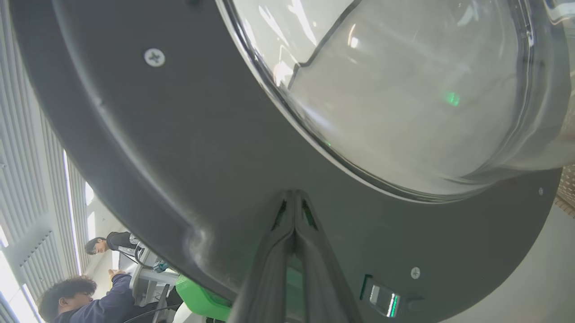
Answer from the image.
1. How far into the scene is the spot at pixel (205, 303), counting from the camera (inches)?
About 7.6 in from the camera.
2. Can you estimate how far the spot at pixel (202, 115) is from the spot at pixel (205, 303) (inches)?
Straight line: 7.4 in.
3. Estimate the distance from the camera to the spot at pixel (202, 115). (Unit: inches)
Approximately 3.0 in.
